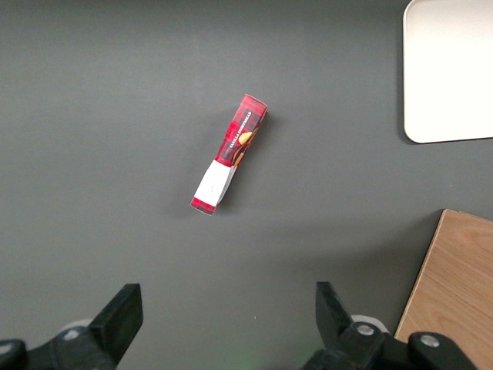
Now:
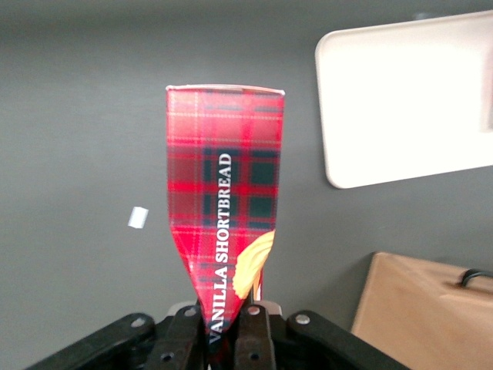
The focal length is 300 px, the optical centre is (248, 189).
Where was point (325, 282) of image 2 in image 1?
[392, 232]
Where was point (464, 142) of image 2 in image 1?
out of view
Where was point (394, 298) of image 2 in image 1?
[465, 242]
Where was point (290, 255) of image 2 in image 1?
[362, 203]
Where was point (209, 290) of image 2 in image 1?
moved
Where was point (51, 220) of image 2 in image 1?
[157, 151]
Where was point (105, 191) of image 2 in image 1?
[205, 129]
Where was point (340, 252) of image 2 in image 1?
[408, 204]
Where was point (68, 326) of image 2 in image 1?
[159, 248]
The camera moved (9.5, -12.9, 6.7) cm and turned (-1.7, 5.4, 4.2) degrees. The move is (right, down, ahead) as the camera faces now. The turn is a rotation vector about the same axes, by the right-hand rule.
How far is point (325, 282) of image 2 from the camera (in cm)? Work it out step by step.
Same point in image 1: (392, 232)
Lens distortion: small
Without the rotation = (392, 232) rotated by (1.7, -5.4, -4.2) degrees = (361, 212)
Disparity in y = 212 - 282 = -70 px
Pixels from centre = 212 - 189 = 23 px
Depth = (focal length * move down - pixels from centre * move ahead) / disparity = (300 * (-12.9) - 23 * 6.7) / (-70) = (-3870 - 154.1) / (-70) = -4024.1 / (-70) = 57.5 cm
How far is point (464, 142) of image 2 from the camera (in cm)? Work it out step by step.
Same point in image 1: out of view, so can't triangulate
Depth ≈ 54.9 cm
